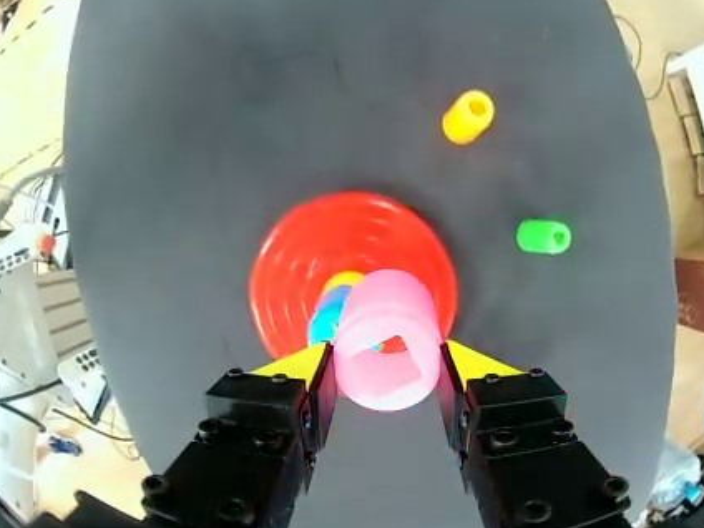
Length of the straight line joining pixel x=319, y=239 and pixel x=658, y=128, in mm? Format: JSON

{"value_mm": 1426}

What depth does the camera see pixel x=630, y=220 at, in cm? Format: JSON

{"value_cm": 26.8}

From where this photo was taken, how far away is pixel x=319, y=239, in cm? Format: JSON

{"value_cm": 27.1}

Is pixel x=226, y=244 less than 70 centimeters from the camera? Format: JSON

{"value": true}

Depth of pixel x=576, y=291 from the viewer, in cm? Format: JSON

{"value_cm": 28.3}

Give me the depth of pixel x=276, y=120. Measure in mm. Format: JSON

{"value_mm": 283}

